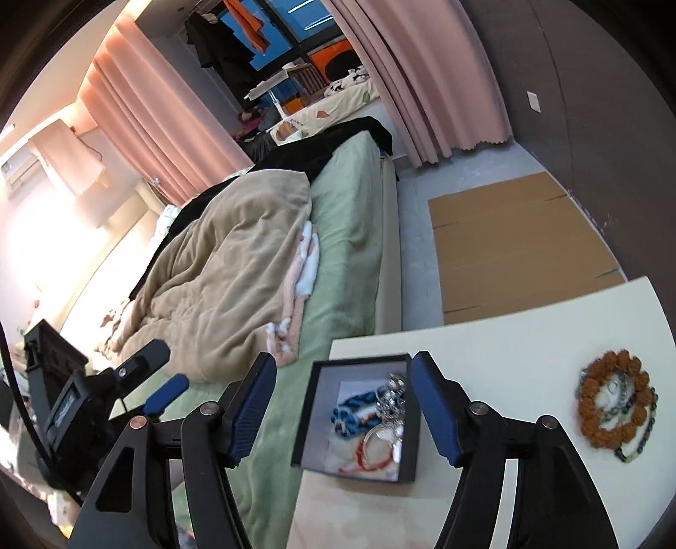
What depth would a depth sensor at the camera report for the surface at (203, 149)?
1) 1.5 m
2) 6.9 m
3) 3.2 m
1

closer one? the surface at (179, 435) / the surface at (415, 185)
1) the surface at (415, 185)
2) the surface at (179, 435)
2

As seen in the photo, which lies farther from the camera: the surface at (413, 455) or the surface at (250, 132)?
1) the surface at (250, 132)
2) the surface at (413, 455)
1

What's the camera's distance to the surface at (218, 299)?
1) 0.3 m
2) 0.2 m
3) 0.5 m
3

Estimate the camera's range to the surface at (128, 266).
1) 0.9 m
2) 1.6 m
2

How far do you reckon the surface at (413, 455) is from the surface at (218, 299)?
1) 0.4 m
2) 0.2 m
1

